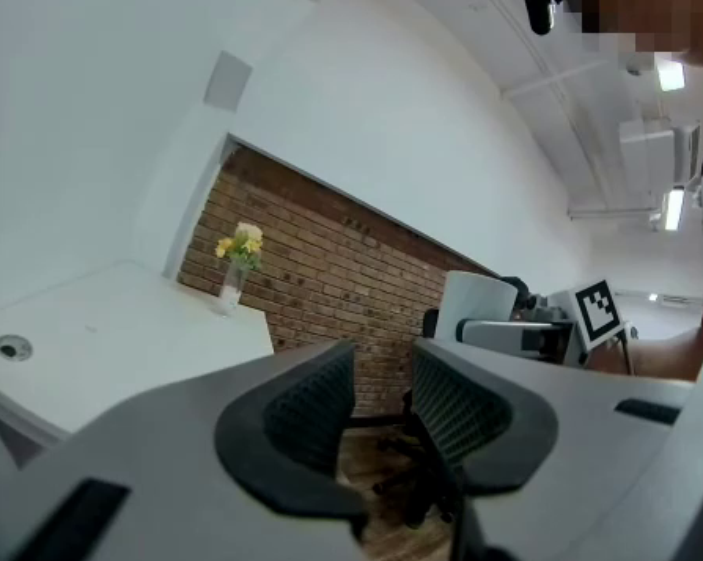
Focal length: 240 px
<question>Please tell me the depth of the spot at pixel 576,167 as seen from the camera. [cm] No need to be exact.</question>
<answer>around 183cm</answer>
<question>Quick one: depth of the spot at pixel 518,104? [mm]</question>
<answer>around 1461mm</answer>
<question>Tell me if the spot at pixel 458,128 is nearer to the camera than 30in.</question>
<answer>no</answer>
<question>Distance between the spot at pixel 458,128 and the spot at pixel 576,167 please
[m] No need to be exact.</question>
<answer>around 2.02m</answer>
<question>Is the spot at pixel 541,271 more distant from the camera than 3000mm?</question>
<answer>no</answer>
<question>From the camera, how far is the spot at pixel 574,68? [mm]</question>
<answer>around 781mm</answer>
